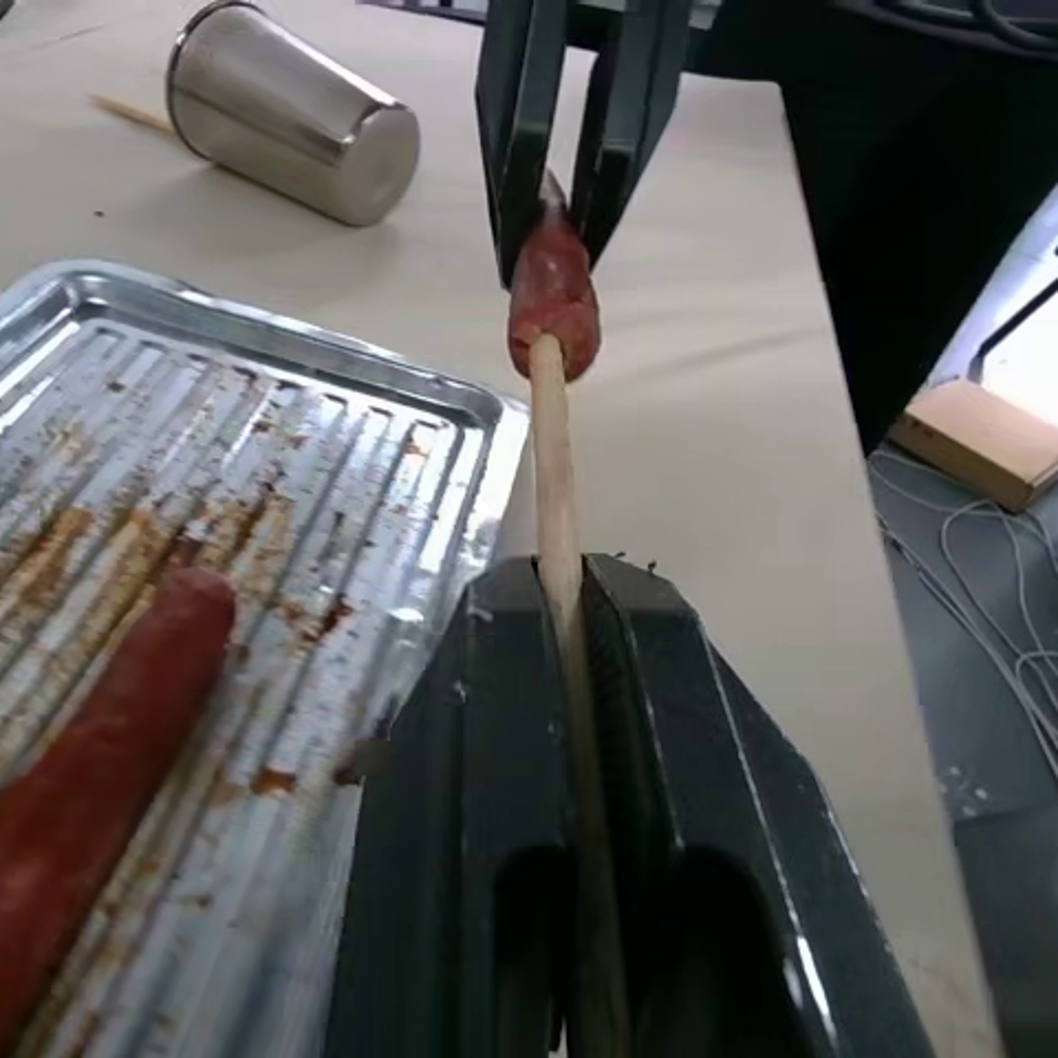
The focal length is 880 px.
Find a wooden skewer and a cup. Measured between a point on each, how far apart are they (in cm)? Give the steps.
Wooden skewer: at (554, 474), depth ≈ 10.7 cm
Cup: at (283, 142), depth ≈ 33.8 cm
Gap in the image plane ≈ 16.9 cm
Depth gap = 33.8 - 10.7 = 23.1 cm
Straight-line distance = √(gap in the image plane² + depth gap²) = √(16.9² + 23.1²) = 28.6 cm
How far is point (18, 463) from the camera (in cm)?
20.3
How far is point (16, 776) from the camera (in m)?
0.14
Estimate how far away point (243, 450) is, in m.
0.22
